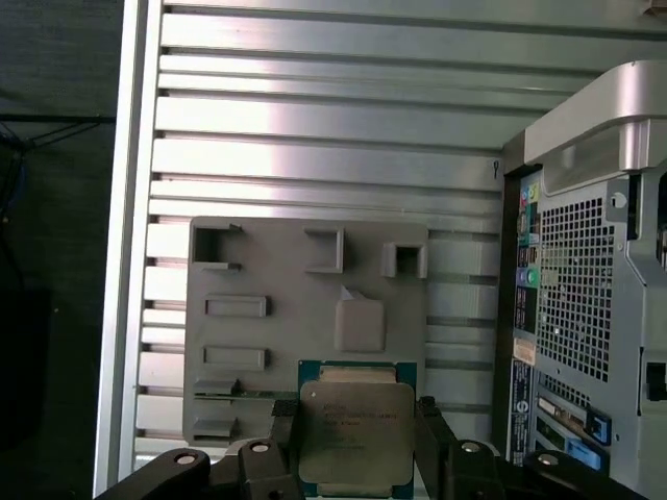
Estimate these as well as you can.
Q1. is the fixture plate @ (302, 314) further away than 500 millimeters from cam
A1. No.

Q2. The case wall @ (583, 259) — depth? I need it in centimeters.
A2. Approximately 26.8 centimeters.

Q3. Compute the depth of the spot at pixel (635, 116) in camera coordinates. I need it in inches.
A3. It's about 8.5 inches away.

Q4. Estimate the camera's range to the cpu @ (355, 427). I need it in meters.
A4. 0.152 meters or so.

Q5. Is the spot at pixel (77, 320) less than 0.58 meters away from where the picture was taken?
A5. No.

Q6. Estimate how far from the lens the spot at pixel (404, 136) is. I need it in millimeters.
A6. Depth: 386 millimeters.

